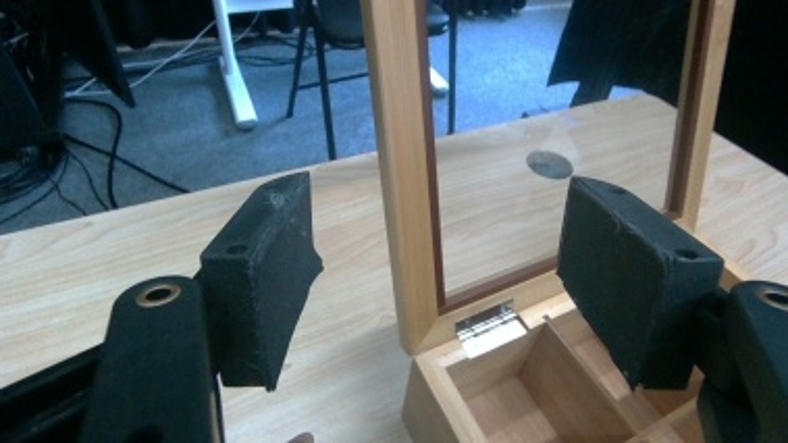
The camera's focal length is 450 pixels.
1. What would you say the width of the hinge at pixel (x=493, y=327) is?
Roughly 1.9 cm.
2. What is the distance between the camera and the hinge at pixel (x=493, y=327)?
Roughly 24.8 cm.
